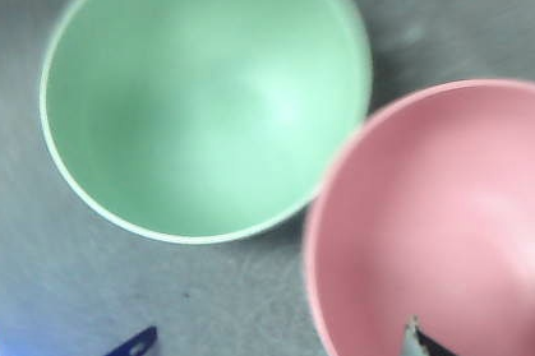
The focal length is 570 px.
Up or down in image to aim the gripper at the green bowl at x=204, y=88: Up.
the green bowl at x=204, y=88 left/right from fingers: Left by 0.04 meters.
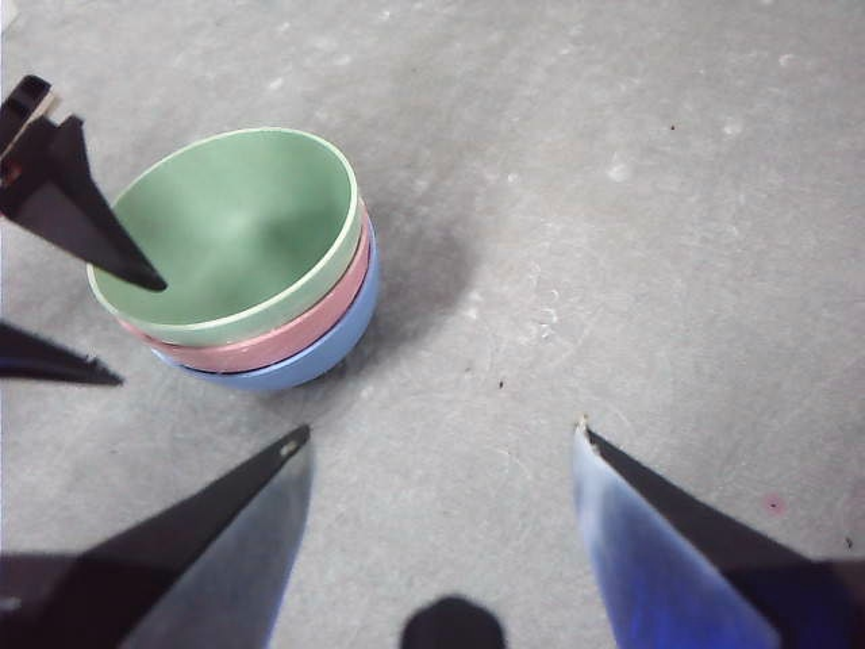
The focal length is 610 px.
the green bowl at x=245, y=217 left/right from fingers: Left by 0.13 meters.
